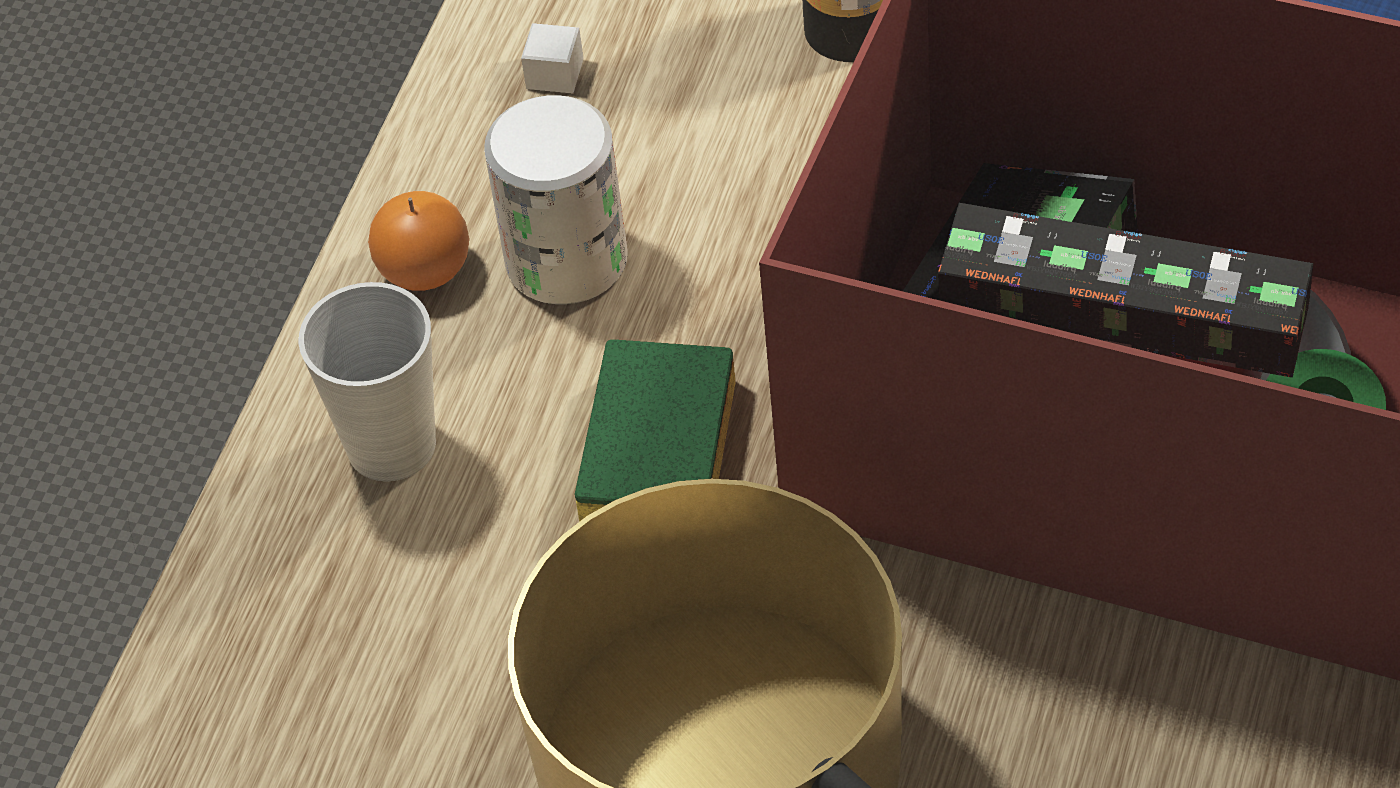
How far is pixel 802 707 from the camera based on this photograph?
174.5 cm

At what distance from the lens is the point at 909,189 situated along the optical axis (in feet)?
6.28

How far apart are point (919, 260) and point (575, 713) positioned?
366 millimetres

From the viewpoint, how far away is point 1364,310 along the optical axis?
1.88m

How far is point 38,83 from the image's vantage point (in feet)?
10.58

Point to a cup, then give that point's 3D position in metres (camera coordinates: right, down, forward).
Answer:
[369,350], at (-0.188, -0.025, 1.853)

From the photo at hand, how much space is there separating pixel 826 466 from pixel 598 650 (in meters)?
0.16

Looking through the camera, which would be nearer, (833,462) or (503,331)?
(833,462)

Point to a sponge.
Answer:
(654, 419)

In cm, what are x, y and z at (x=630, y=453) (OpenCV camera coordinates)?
(-3.9, 3.3, 182.5)

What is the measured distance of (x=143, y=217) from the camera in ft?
10.19

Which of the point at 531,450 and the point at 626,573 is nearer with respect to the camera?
the point at 626,573

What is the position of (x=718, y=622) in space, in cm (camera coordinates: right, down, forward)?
(1.0, 12.5, 178.3)

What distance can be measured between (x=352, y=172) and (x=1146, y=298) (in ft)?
4.99

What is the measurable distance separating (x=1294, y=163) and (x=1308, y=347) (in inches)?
4.11

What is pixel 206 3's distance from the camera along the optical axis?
10.754ft

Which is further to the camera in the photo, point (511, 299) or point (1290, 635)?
point (511, 299)

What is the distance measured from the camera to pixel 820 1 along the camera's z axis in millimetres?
2006

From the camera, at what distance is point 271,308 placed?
3.02m
